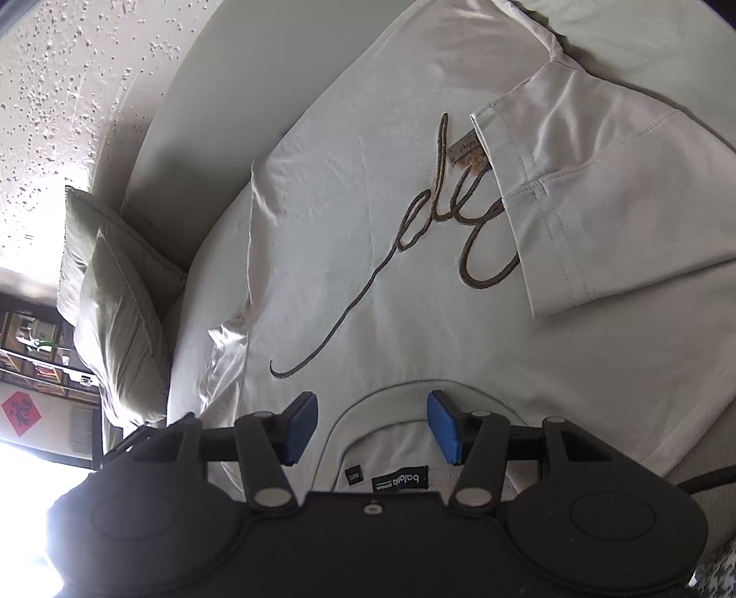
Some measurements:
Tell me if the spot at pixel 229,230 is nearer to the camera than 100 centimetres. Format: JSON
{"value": true}
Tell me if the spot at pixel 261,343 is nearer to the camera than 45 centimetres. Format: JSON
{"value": true}
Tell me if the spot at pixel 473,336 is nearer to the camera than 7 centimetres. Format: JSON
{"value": false}
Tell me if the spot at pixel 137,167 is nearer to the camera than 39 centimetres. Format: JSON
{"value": false}
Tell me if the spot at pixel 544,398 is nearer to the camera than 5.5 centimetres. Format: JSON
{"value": false}
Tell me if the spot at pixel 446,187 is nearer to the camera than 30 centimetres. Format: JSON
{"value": true}
